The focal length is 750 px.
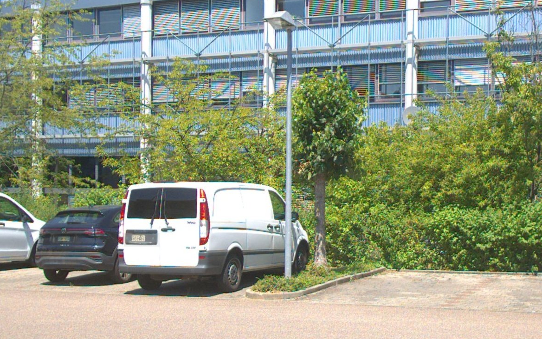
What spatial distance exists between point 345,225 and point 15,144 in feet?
64.2

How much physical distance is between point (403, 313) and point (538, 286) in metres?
3.83

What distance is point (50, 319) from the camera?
10901mm

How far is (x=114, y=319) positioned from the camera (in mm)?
10685

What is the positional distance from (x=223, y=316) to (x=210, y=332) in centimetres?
109

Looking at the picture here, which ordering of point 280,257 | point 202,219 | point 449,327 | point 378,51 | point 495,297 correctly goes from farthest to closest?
point 378,51 → point 280,257 → point 202,219 → point 495,297 → point 449,327

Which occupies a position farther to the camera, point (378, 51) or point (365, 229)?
point (378, 51)

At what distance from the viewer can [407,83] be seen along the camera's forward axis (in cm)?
2802

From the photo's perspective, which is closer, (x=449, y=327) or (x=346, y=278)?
(x=449, y=327)

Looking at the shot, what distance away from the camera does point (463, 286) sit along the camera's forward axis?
43.1 feet

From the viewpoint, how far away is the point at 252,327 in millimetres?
9590

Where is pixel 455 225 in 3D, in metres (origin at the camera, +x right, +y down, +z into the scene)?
(4.02, 1.15, 16.02)

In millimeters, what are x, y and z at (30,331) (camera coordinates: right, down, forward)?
(-3115, 2013, 9969)

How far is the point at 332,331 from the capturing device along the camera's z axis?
9197 millimetres

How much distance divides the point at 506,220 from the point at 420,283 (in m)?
2.97

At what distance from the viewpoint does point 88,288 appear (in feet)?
47.8

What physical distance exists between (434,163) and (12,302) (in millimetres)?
9283

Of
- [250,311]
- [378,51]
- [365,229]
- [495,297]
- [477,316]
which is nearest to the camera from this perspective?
[477,316]

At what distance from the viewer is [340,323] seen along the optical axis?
9.69 meters

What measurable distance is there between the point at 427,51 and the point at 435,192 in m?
12.3

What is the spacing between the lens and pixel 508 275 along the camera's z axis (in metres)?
14.9

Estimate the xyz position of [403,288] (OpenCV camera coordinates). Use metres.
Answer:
(2.33, 1.99, 13.00)

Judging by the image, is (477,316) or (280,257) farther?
(280,257)
